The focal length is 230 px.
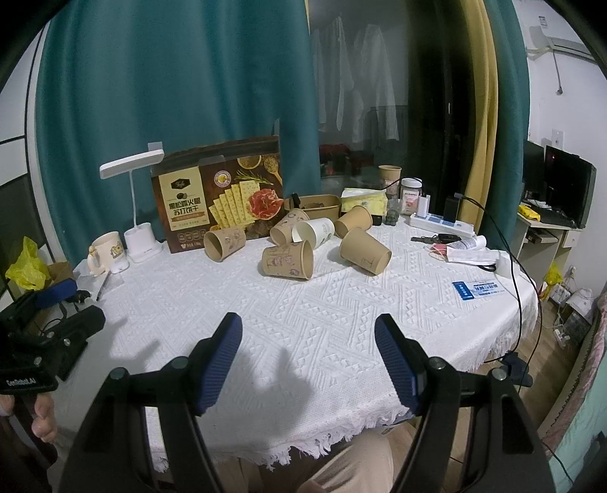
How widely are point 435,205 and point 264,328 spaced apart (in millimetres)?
1126

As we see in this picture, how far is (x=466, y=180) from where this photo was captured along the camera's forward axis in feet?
2.724

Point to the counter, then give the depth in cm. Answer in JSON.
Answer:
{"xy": [342, 303], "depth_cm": 37.5}

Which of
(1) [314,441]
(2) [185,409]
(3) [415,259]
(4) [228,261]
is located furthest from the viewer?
(4) [228,261]

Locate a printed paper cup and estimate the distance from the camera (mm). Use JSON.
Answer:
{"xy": [288, 260], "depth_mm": 407}

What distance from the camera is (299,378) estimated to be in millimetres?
259

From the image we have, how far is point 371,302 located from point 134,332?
1.373 ft

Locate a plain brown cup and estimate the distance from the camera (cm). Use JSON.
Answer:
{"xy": [366, 250], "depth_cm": 41.5}

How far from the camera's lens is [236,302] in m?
0.390

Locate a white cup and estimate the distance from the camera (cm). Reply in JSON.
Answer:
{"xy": [313, 231], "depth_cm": 49.1}

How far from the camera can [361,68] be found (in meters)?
1.034

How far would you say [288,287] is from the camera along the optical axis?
420 mm

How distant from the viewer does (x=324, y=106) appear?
1074 millimetres

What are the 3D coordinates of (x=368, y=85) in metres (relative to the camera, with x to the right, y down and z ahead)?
(0.373, -1.021, 1.102)

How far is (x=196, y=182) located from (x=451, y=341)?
1.969ft

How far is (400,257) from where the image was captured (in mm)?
482

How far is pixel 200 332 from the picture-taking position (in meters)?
0.327

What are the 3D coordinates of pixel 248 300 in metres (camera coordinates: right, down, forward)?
(-0.101, 0.081, 0.392)

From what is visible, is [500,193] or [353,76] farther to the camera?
[353,76]

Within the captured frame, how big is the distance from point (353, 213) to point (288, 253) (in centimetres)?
23.1

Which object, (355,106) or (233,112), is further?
(355,106)

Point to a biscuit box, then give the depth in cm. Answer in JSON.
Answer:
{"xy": [220, 205], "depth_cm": 53.6}
